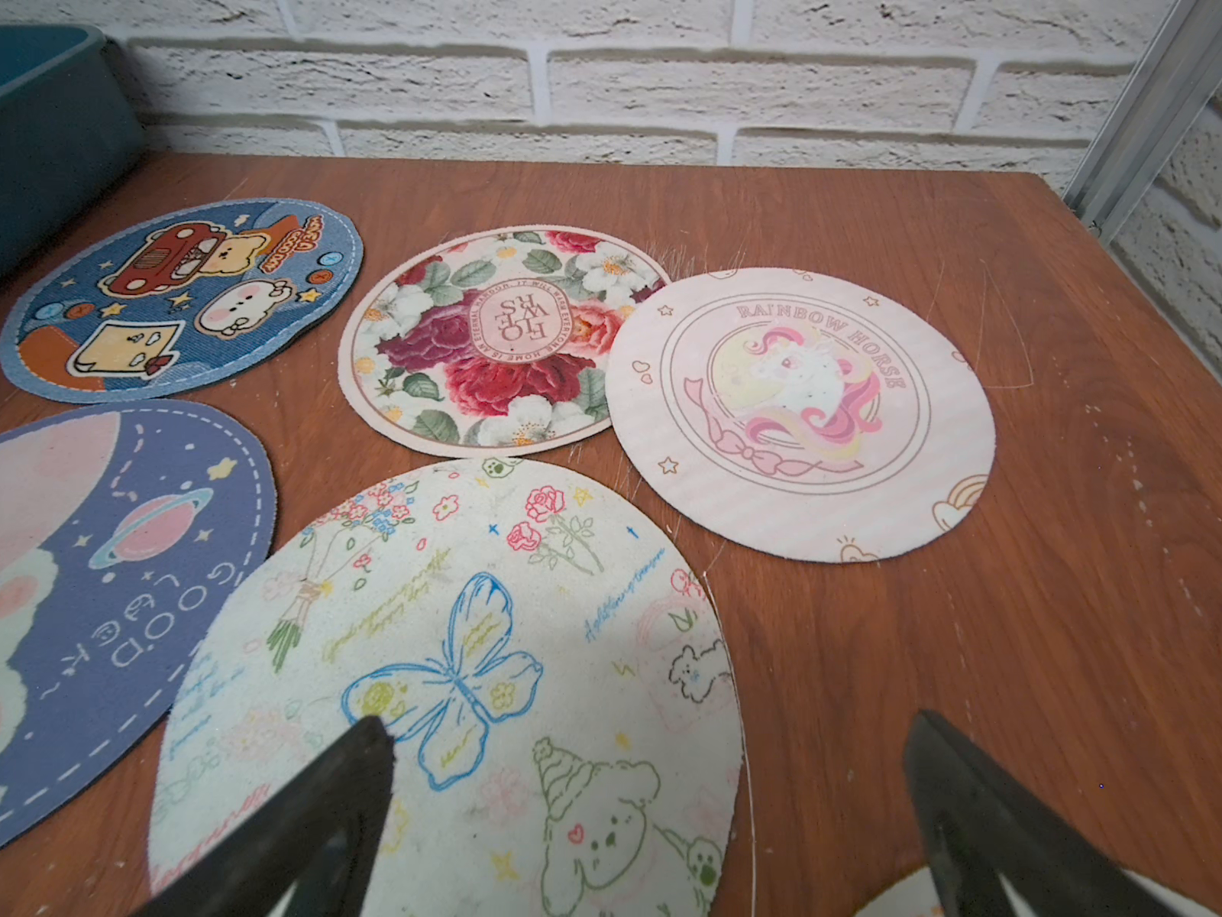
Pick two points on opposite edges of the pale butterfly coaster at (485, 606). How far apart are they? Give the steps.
Actual size ≈ 17.7 cm
Edge pixels: (182, 681), (733, 691)
Size in the image = √((733 - 182)² + (691 - 681)²) = 551 px
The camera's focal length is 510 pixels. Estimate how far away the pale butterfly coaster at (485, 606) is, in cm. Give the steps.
Distance from the camera = focal length × actual size / size in the image = 510 × 17.7 / 551 = 16.4 cm
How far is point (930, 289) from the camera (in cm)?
28.6
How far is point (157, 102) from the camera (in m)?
0.368
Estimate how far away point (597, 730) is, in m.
0.156
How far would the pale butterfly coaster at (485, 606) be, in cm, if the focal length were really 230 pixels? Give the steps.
Distance from the camera = focal length × actual size / size in the image = 230 × 17.7 / 551 = 7.4 cm
